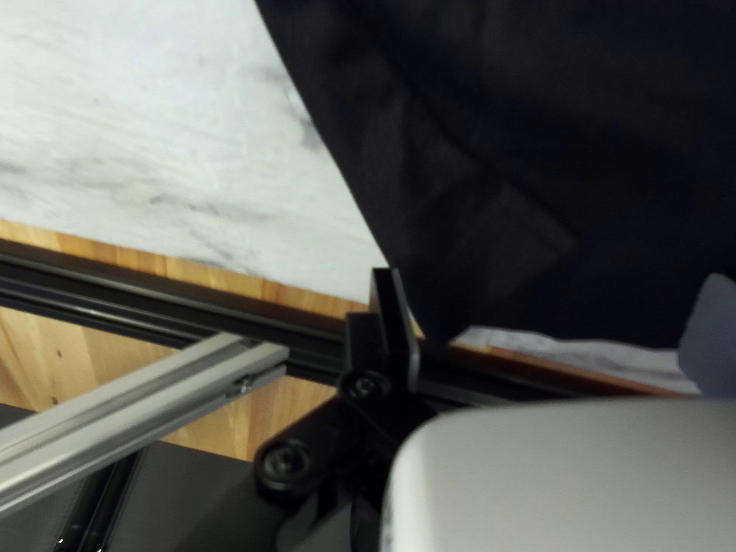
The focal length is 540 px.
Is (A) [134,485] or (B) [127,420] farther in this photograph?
(A) [134,485]

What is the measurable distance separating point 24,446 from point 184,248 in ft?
0.27

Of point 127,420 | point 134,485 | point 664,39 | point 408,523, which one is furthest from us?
point 134,485

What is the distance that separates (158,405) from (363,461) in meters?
0.11

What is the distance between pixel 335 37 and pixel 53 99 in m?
0.09

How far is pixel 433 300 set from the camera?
18.3 centimetres

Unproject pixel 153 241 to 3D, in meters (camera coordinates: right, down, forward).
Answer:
(-0.079, -0.013, 0.193)

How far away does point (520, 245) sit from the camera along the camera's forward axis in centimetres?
16.9

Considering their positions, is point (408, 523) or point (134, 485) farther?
point (134, 485)

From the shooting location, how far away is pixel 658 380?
0.712 feet

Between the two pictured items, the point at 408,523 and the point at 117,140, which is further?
the point at 117,140

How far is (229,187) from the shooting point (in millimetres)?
171

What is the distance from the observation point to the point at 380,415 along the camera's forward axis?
98 mm

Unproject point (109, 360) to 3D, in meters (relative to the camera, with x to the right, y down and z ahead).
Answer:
(-0.134, 0.044, 0.268)

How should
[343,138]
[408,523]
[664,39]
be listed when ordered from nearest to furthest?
1. [408,523]
2. [664,39]
3. [343,138]

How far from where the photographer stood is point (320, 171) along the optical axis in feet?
0.54

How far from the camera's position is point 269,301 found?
0.725 ft

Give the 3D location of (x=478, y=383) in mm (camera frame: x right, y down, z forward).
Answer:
(45, 44, 224)

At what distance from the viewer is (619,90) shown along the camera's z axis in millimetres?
136

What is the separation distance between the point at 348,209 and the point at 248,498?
0.336 ft

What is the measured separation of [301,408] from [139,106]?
176mm

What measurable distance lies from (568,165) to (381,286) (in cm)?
6.4

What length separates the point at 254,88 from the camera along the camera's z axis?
0.479ft
